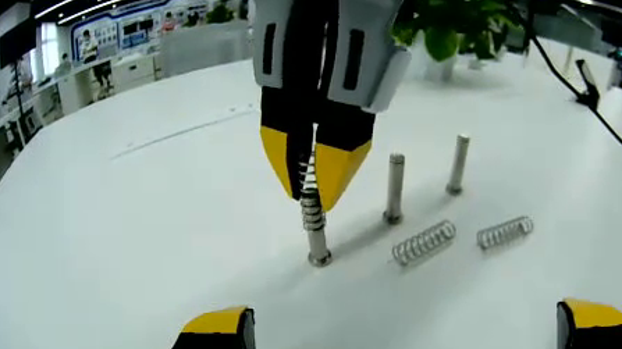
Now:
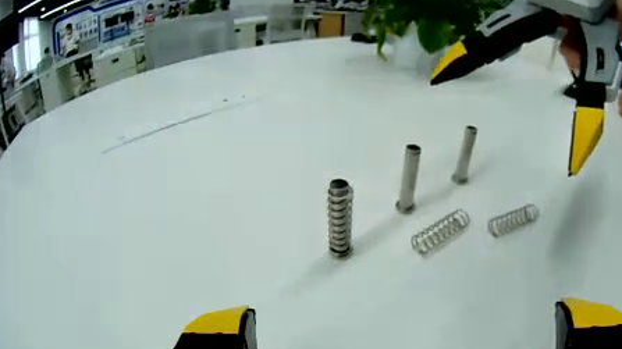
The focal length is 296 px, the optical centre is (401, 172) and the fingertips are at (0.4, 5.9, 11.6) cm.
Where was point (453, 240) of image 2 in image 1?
[438, 252]
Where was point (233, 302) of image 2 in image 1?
[227, 303]
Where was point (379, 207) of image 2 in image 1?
[367, 217]
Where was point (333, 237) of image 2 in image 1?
[313, 246]
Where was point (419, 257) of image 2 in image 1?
[400, 269]
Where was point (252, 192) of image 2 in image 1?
[246, 201]
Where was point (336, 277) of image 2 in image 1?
[319, 285]
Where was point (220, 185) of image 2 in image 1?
[218, 192]
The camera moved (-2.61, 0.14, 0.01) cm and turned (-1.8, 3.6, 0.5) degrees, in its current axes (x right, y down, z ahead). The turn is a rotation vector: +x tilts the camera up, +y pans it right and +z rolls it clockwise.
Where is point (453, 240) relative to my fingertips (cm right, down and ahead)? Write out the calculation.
Match in image 1: (438, 252)
Lens distortion: small
Without the rotation = (438, 252) rotated by (1.8, -3.6, -0.5) degrees = (420, 241)
Parallax in x = 420 − 453 = -33 px
Pixels from centre = 420 − 401 = 19 px
Depth = (focal length × move right − pixels from centre × move ahead) ÷ parallax = (296 × (-2.61) − 19 × 0.01) ÷ (-33) = (-772.56 − 0.19) ÷ (-33) = -772.75 ÷ (-33) = 23.4 cm
Right of the camera ≈ 4.2 cm
Down from the camera ≈ 5.6 cm
From the fingertips = (right, down, depth) − fingertips = (4.2, 5.6, 23.4) − (0.4, 5.9, 11.6) = (3.8, -0.3, 11.8) cm
If I closed now, would that point be between the fingertips? no
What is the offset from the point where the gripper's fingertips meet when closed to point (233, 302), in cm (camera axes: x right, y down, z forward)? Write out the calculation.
Match in image 1: (227, 303)
Lens distortion: too large to triangulate
Depth by eye ≈ 15.2 cm
Right of the camera ≈ -10.7 cm
Down from the camera ≈ 8.3 cm
From the fingertips = (right, down, depth) − fingertips = (-10.7, 8.3, 15.2) − (0.4, 5.9, 11.6) = (-11.1, 2.4, 3.6) cm
If I closed now, would that point be between the fingertips? no
